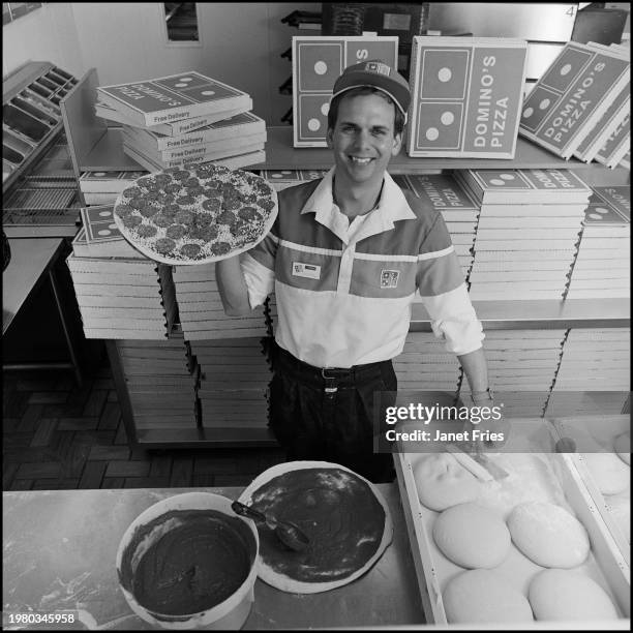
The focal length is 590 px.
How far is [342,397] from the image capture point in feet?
6.32

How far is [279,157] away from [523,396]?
1366 millimetres

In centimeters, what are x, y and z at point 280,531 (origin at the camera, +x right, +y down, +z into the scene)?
(-8, 47, 128)

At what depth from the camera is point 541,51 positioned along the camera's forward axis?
523 cm

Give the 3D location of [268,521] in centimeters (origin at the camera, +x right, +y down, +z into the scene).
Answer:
(-10, 44, 127)

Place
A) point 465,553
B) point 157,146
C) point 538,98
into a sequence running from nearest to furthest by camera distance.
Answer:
point 465,553 < point 157,146 < point 538,98

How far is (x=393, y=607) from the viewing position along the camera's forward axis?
48.8 inches

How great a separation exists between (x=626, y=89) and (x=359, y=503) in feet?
6.15

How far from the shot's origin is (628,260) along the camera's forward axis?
237 cm

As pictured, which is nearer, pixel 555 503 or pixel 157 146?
pixel 555 503

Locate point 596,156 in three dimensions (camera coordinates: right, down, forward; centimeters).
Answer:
(111, -64, 234)

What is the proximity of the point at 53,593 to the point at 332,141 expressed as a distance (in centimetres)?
127

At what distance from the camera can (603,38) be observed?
4.92m

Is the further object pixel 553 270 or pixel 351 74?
pixel 553 270

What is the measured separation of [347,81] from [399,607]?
123cm

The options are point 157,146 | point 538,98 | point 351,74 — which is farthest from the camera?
point 538,98

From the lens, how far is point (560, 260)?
2.43 meters

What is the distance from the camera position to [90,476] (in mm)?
2873

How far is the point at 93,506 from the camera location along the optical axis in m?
1.48

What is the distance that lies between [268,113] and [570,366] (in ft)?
14.0

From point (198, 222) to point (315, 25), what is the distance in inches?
165

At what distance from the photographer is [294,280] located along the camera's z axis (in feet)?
5.75

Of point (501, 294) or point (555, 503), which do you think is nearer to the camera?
point (555, 503)
